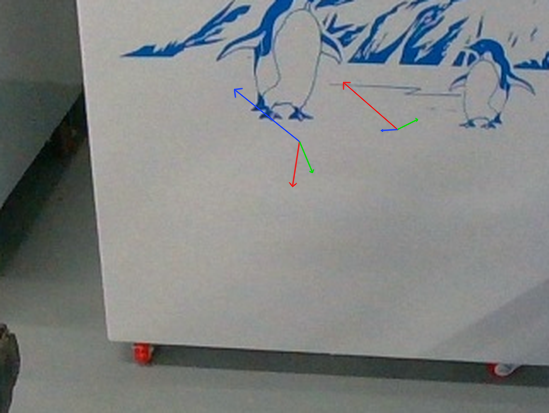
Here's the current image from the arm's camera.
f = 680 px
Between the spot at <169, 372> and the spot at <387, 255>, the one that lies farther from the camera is the spot at <169, 372>.
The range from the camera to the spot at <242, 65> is 0.574 m.
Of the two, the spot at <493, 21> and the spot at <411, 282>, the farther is the spot at <411, 282>.
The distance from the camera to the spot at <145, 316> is 0.718 m.
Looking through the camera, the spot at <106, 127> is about 0.606 m away.
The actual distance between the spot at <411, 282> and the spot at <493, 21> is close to 0.260 m.
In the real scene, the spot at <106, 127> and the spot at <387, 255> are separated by 0.293 m, point to point.
